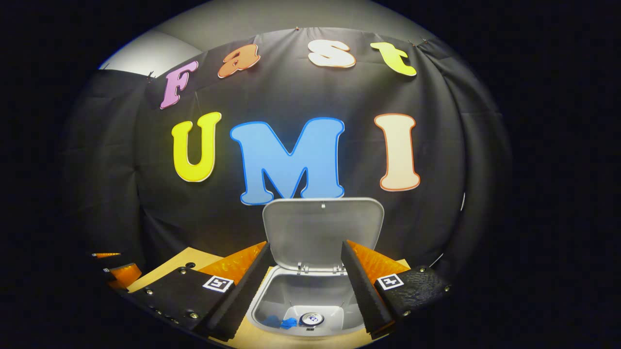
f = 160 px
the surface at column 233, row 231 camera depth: 511 mm
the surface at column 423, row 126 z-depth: 424 mm
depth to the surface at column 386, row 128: 430 mm
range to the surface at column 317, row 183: 458 mm
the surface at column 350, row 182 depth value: 460 mm
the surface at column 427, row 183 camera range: 454 mm
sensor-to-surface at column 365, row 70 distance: 398 mm
